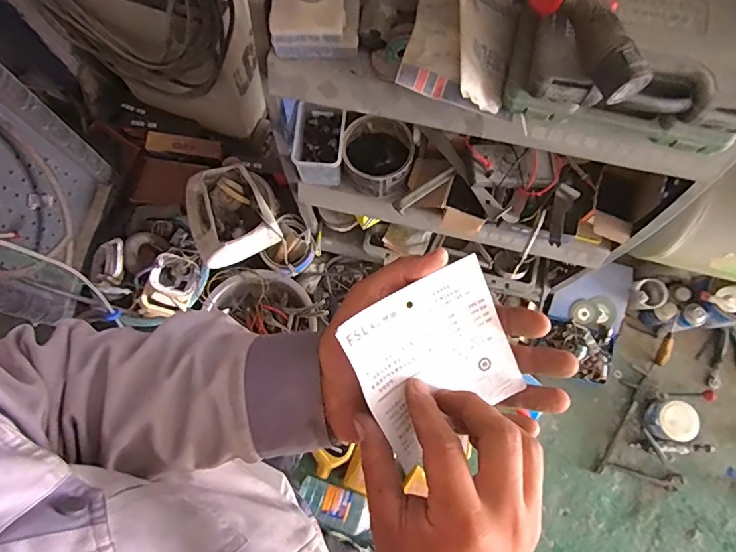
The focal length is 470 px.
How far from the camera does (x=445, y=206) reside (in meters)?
0.992

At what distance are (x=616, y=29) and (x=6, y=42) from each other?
5.251 ft

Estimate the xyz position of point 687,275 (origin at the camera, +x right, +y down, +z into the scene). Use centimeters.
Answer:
(93.8, -0.3, 136.5)

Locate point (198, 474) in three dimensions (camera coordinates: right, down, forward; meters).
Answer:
(-0.153, 0.179, 0.419)

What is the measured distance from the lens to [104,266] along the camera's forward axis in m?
1.360

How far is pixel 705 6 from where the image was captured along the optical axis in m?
0.609

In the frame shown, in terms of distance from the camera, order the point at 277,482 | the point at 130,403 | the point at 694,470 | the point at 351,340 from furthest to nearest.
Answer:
1. the point at 694,470
2. the point at 277,482
3. the point at 130,403
4. the point at 351,340

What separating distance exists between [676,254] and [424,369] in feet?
3.726

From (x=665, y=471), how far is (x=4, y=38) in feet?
7.408

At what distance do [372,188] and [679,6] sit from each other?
1.906 feet

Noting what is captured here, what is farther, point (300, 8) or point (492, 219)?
point (492, 219)

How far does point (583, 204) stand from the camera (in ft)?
3.233

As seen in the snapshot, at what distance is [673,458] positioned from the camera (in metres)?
1.338

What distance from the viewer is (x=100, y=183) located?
1350mm

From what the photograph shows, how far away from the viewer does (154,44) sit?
3.944 feet

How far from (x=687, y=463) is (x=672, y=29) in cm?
126.9

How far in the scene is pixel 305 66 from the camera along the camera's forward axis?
0.739 metres

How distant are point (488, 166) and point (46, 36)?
1316mm

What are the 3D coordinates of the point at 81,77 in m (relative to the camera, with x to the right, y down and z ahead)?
(-0.917, -0.636, 1.487)

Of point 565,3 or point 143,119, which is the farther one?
point 143,119

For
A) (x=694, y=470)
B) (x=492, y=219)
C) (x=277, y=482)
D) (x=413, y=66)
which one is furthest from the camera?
(x=694, y=470)

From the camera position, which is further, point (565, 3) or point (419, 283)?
point (565, 3)

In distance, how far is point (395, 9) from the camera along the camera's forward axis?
717mm
